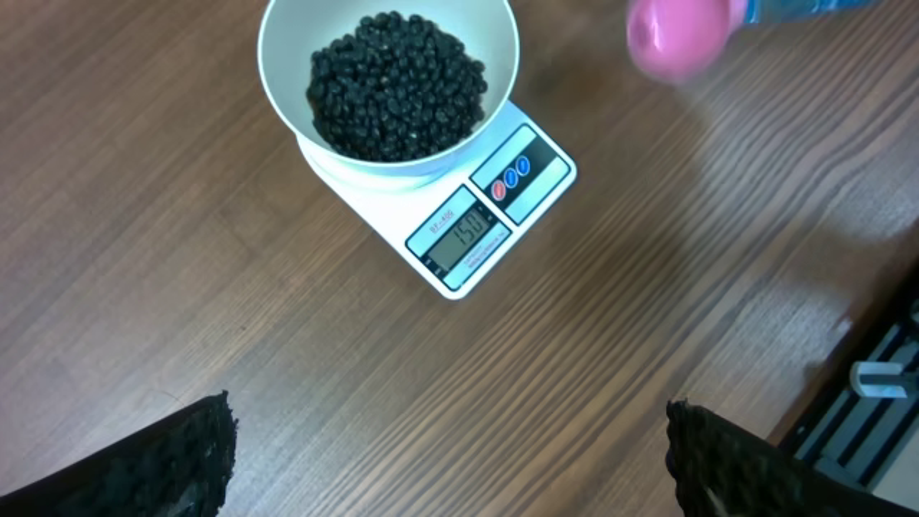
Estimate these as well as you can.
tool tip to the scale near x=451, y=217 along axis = 26.9 centimetres
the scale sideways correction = Left: 0.7 centimetres
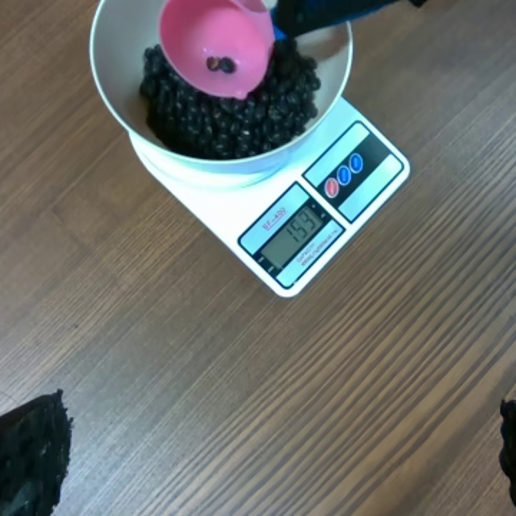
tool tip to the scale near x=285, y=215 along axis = 26.8 centimetres
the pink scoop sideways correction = Left: 4.8 centimetres
